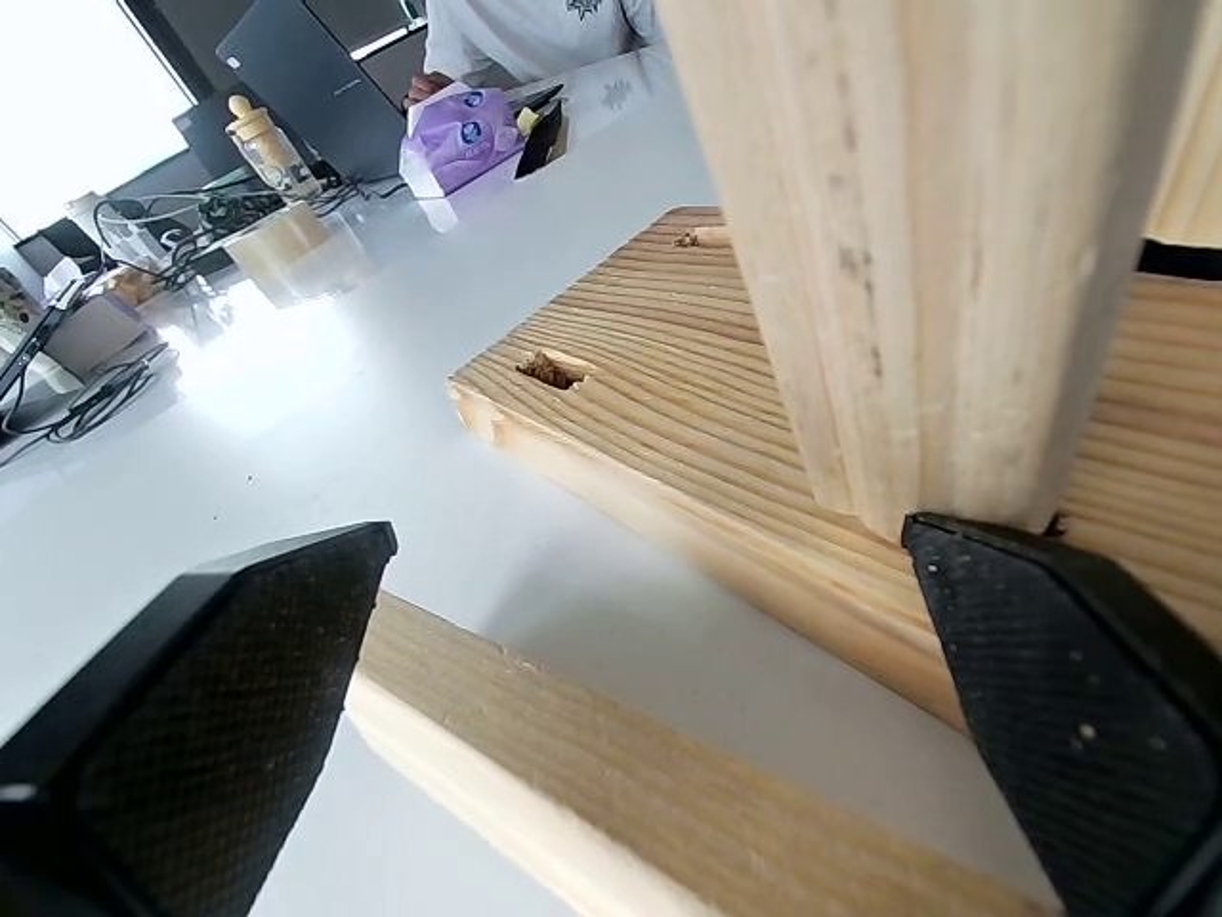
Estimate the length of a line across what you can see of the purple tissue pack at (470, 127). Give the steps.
True size ≈ 13.1 cm
Endpoints: (400, 166), (509, 106)
Size in pixels = √((509 − 400)² + (166 − 106)²) = 124 px
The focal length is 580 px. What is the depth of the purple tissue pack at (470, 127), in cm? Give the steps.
Distance = focal length × true size / size in pixels = 580 × 13.1 / 124 = 61.3 cm
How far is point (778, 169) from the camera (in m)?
0.07
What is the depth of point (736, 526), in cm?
12.2
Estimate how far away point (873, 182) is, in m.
0.07
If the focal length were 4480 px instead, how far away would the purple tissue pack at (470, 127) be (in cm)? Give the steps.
Distance = focal length × true size / size in pixels = 4480 × 13.1 / 124 = 473.3 cm
